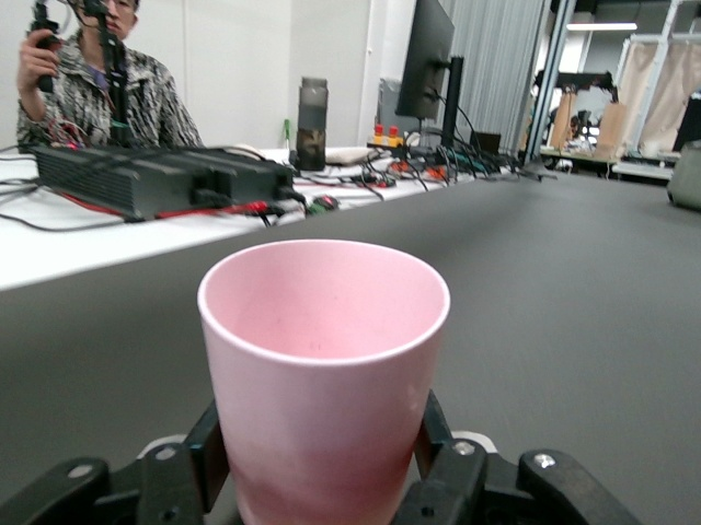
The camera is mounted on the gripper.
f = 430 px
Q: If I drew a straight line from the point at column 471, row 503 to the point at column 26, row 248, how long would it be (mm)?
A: 450 mm
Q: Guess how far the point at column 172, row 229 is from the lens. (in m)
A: 0.489 m
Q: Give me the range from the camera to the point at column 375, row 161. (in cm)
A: 132.3 cm
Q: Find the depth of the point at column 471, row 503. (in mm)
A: 87 mm
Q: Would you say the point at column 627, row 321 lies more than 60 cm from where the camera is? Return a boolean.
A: False
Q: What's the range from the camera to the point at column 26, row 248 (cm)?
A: 39.0 cm
